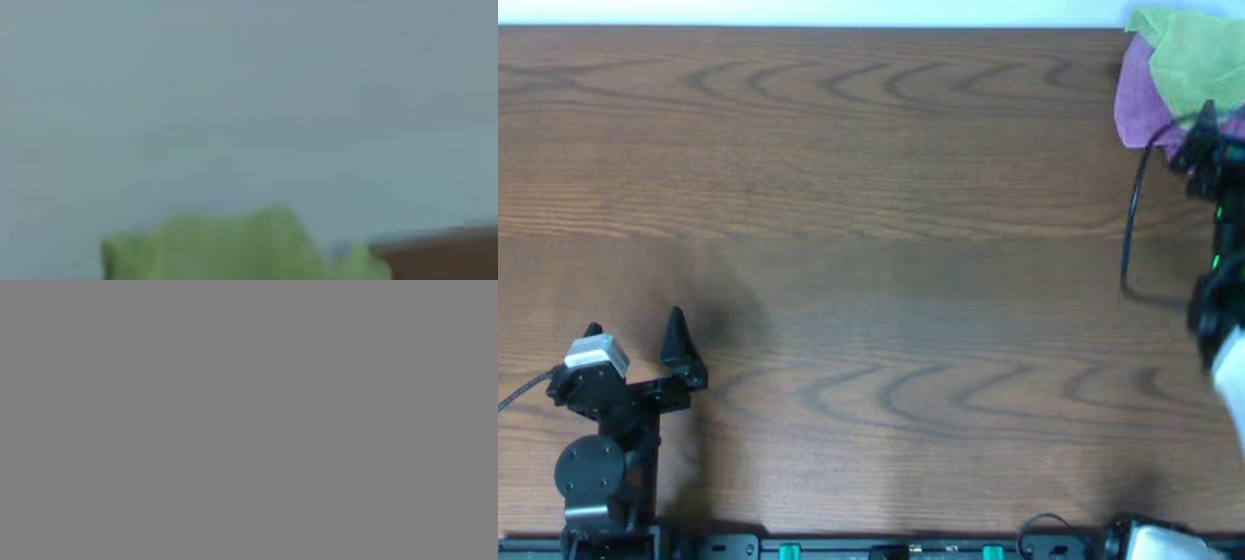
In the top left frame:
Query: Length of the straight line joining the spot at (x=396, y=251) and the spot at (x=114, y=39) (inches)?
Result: Roughly 13.4 inches in a straight line.
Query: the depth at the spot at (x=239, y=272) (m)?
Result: It's 0.347 meters away.
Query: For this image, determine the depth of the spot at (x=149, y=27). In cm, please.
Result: The camera is 42.1 centimeters from the spot at (x=149, y=27).
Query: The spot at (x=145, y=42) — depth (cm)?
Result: The camera is 42.5 centimeters from the spot at (x=145, y=42).
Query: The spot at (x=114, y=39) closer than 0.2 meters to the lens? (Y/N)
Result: N
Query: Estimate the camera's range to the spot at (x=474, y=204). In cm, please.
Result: It's 59.9 centimeters away.
